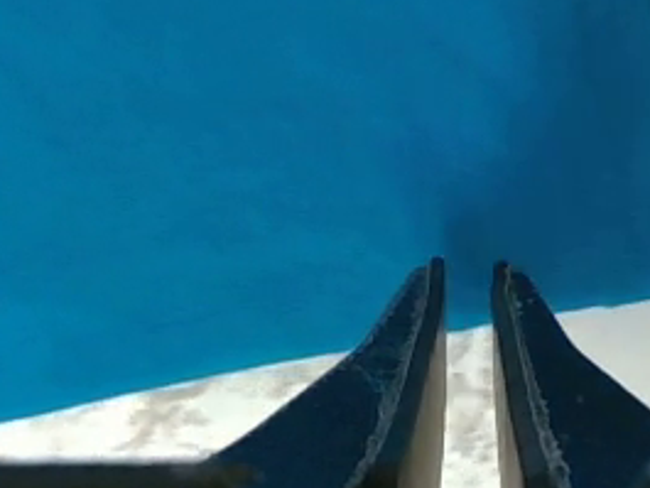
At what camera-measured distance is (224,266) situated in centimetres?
17.3

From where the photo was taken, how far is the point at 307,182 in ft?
0.530

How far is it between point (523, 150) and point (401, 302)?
38 millimetres

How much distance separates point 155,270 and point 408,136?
0.173 feet

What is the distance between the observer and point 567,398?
3.63 inches

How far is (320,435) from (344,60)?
0.078 meters

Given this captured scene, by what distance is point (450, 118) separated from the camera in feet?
0.494

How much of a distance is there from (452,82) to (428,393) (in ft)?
0.166

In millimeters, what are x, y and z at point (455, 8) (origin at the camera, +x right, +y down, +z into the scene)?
(20, -36, 142)

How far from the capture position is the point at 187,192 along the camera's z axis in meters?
0.167

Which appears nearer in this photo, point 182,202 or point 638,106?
point 638,106

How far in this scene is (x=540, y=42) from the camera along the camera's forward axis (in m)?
0.142

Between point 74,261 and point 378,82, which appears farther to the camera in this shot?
point 74,261

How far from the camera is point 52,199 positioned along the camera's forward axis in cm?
17.3

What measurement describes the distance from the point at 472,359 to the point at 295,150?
0.049m

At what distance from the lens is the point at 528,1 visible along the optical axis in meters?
0.139

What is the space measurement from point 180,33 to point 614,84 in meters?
0.069

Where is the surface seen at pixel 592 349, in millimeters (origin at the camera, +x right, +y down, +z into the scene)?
(47, 19, 167)

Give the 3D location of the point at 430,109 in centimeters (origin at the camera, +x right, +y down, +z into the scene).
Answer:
(1.7, -2.1, 15.1)

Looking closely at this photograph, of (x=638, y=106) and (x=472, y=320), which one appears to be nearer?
(x=638, y=106)

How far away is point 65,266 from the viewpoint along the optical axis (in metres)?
0.179
